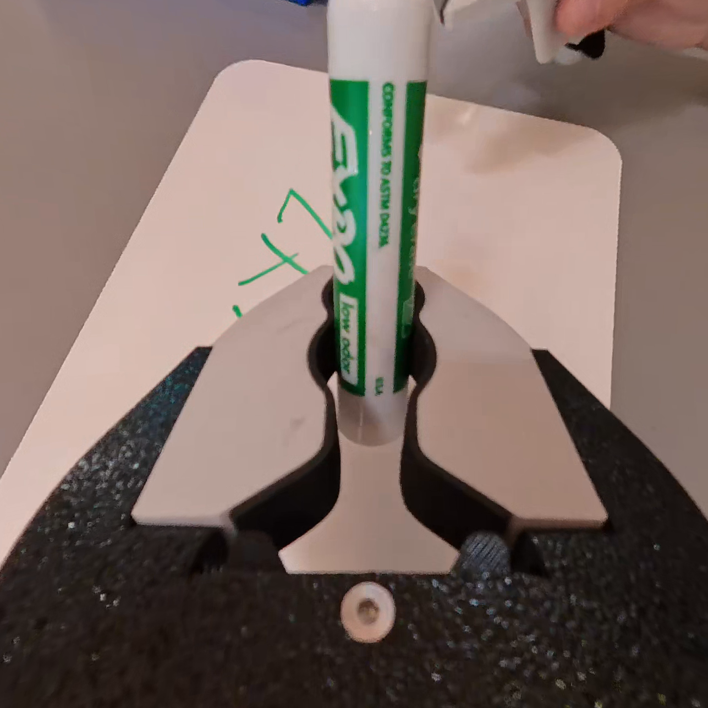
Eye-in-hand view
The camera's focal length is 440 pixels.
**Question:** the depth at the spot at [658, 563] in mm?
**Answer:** 59mm

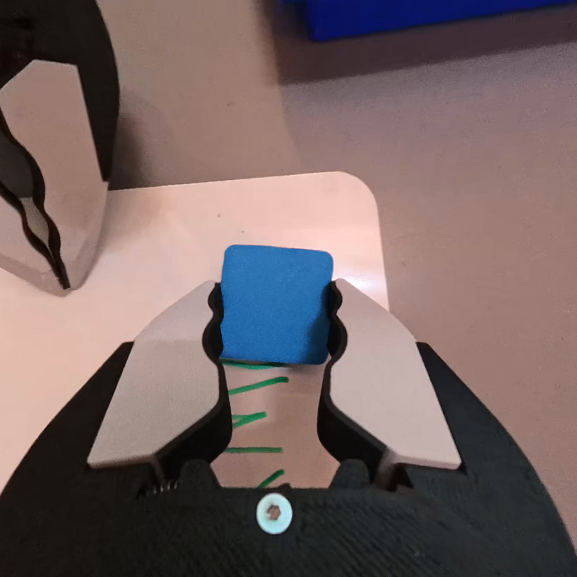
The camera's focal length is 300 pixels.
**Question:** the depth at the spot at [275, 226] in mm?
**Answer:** 160mm

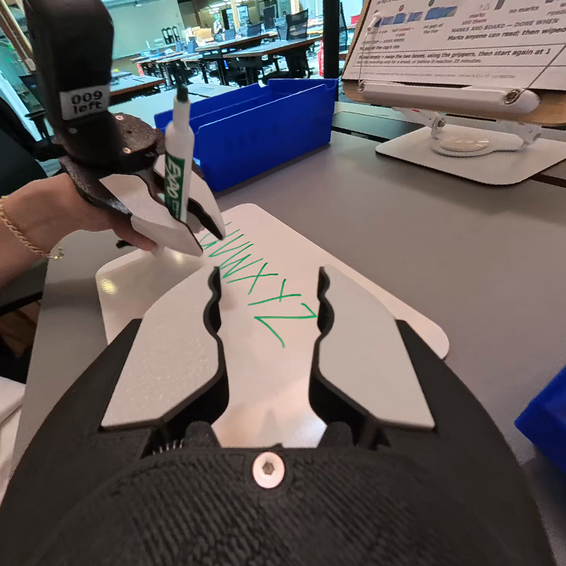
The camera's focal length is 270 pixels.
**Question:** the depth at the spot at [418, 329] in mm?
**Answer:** 213mm

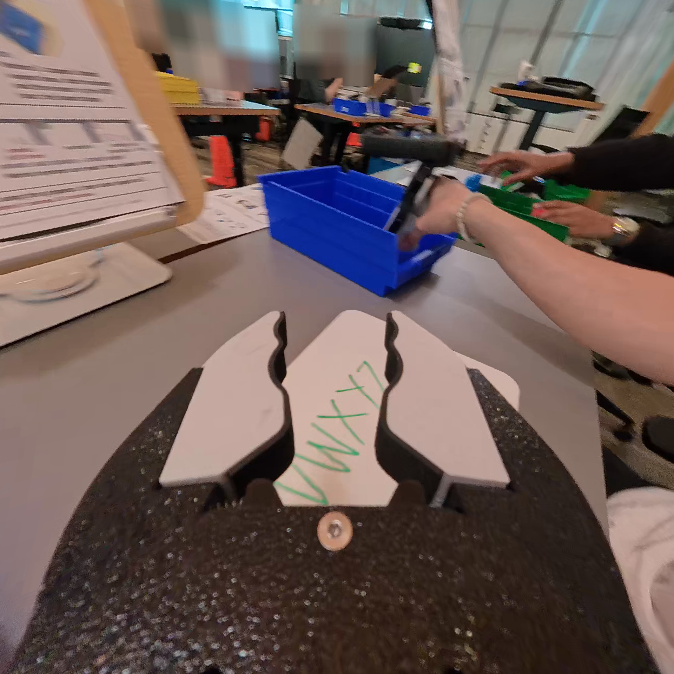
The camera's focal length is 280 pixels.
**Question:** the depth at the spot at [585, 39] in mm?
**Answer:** 4586mm

